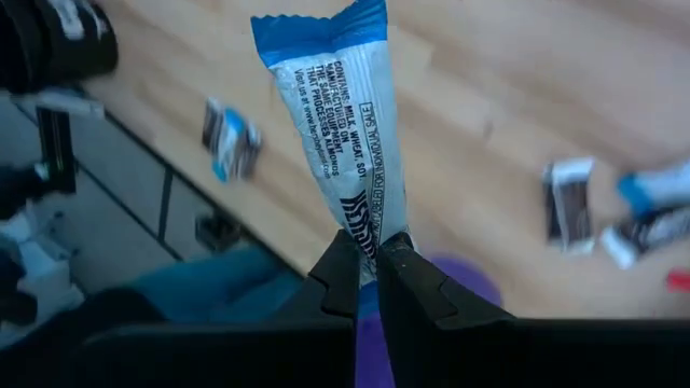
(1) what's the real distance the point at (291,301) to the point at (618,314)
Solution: 33.1 cm
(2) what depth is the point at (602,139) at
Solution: 24.8 cm
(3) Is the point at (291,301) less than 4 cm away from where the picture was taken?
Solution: no
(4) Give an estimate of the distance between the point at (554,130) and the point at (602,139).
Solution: 3.1 cm
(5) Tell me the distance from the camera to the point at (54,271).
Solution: 328.5 cm
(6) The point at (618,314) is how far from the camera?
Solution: 28.4 cm
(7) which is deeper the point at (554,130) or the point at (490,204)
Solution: the point at (490,204)
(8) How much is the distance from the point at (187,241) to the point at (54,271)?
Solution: 208.6 cm
